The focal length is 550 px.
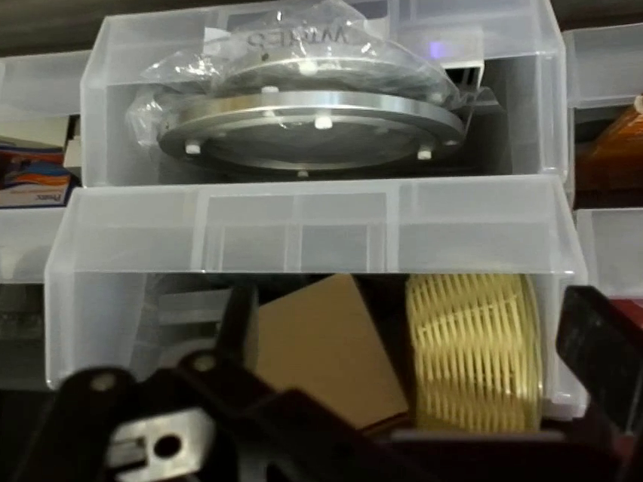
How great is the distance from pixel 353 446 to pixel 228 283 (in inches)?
13.68

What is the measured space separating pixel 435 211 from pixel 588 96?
0.139 m

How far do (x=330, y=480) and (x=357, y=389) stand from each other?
0.288 meters

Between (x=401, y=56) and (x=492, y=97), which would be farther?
(x=492, y=97)

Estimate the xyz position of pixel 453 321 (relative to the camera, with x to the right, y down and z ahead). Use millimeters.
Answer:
(72, 45, 307)

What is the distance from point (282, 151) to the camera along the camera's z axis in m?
0.370

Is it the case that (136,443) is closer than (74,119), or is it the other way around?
(136,443)

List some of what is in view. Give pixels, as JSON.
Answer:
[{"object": "clear bin", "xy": [315, 228]}]

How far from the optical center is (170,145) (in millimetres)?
355

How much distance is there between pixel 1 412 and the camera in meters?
0.650

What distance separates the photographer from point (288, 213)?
29.2 centimetres

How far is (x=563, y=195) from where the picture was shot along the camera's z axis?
271 millimetres

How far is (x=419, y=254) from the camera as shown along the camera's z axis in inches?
10.73

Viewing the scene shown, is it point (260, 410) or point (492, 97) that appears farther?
point (492, 97)

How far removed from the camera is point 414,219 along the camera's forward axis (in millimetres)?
278

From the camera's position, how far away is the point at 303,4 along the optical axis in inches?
12.80

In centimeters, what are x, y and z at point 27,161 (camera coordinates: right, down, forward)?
(-28.9, -7.9, 53.9)

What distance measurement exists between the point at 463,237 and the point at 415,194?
0.107ft
